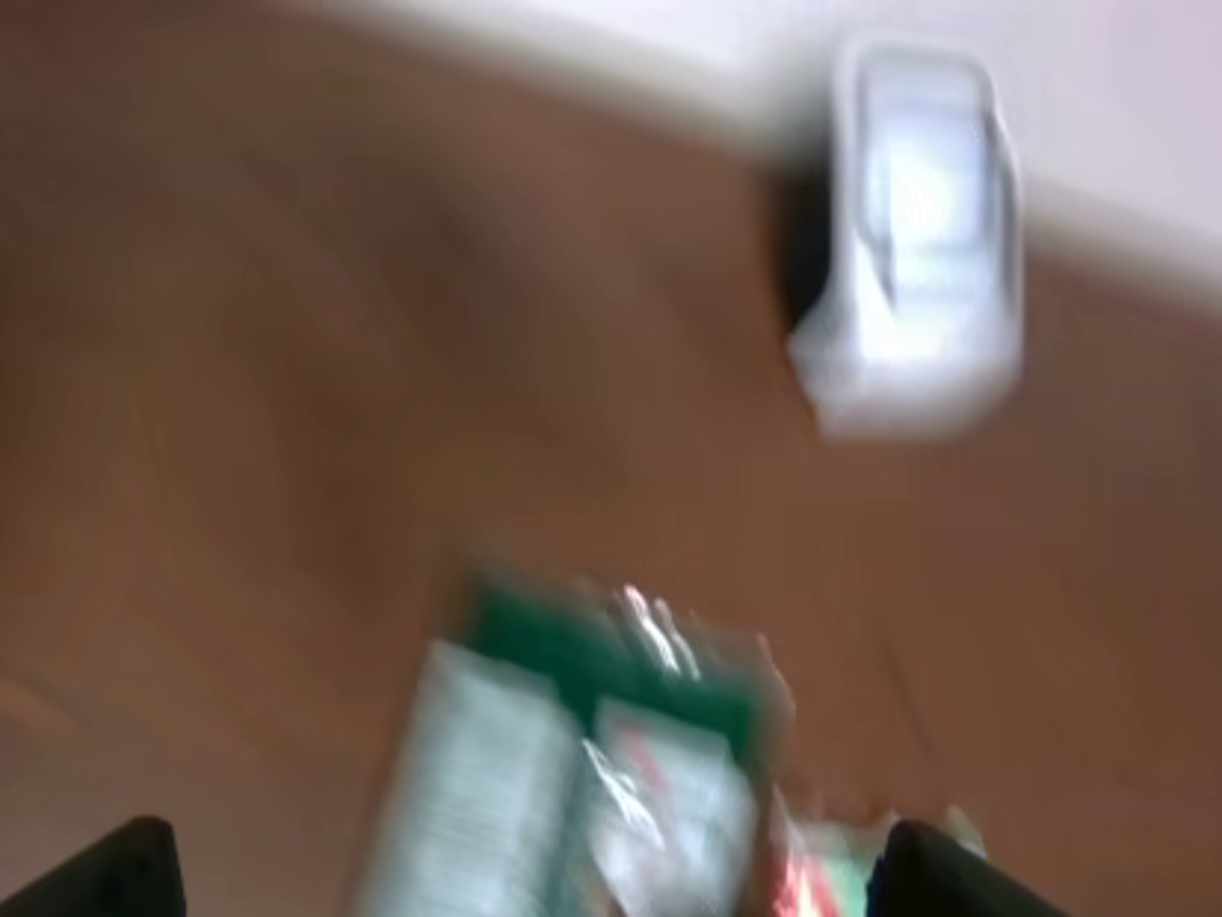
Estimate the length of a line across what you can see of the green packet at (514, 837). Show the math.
Real size ≈ 14.6 cm
Edges: (388, 801), (735, 902)
Size in pixels = √((735 - 388)² + (902 - 801)²) = 361 px
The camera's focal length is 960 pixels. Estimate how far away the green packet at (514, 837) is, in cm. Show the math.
Distance = focal length · real size / size in pixels = 960 · 14.6 / 361 = 38.8 cm
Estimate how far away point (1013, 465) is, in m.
0.487
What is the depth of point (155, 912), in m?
0.090
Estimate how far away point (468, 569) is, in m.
0.394
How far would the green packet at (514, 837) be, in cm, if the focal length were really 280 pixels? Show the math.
Distance = focal length · real size / size in pixels = 280 · 14.6 / 361 = 11.3 cm
